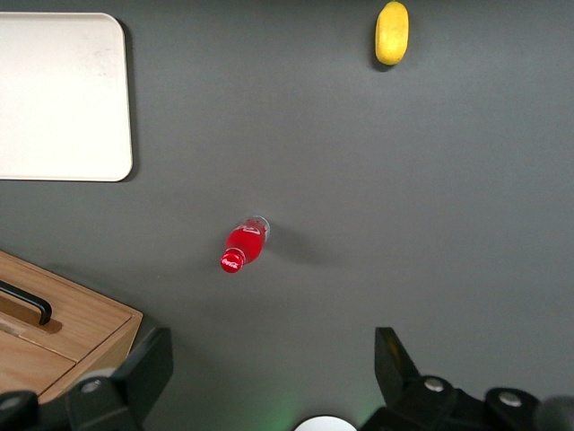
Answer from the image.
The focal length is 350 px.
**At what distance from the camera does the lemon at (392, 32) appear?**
50.5 centimeters

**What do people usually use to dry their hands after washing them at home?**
A towel

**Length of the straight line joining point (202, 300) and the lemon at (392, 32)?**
54.8 centimeters

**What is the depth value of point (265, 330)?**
64.9 centimeters

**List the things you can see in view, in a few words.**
Red bottle, yellow object, white tray, wooden drawer unit, gripper

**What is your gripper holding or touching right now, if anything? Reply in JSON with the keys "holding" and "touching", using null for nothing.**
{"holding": null, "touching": null}

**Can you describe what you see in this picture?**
A small red bottle and a yellow object lie on a grey surface, with a white tray at the upper left, a wooden drawer unit with a black handle at the lower left, and black gripper parts along the bottom edge.

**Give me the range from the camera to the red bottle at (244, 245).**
47.1 centimeters

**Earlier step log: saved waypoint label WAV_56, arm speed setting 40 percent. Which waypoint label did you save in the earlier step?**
The saved waypoint label was WAV_56.

